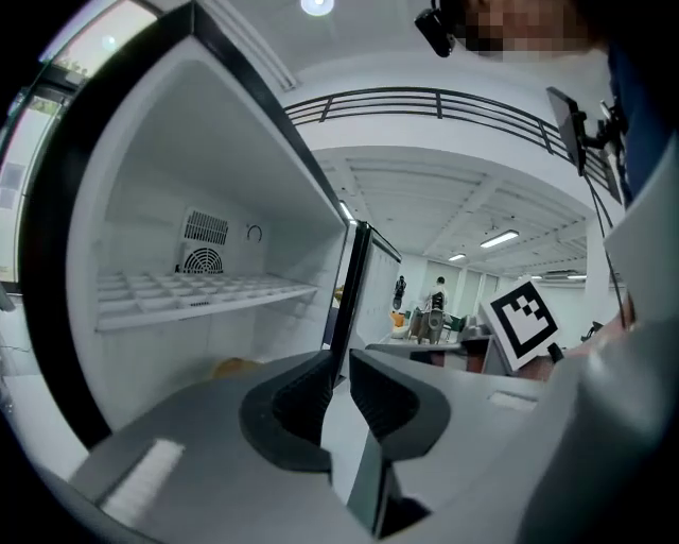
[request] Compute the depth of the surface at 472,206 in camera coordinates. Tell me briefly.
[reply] 1890 mm, roughly.
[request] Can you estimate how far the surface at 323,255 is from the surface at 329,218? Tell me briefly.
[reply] That's roughly 98 mm.
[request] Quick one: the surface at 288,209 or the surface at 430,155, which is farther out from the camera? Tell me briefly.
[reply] The surface at 430,155 is farther.
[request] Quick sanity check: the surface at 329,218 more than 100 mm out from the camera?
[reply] yep
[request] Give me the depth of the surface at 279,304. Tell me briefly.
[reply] I'd estimate 391 mm.
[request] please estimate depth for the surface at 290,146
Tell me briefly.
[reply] Around 120 mm.
